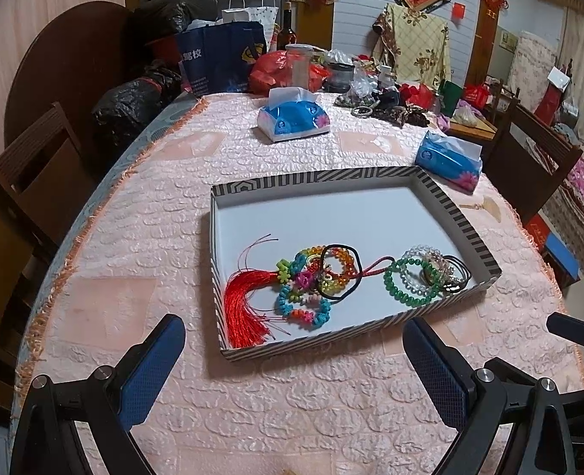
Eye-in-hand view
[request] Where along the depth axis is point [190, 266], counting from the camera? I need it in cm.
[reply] About 29.4 cm.
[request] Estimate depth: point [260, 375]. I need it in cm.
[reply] About 21.3 cm.
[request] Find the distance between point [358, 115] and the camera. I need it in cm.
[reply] About 62.7 cm.
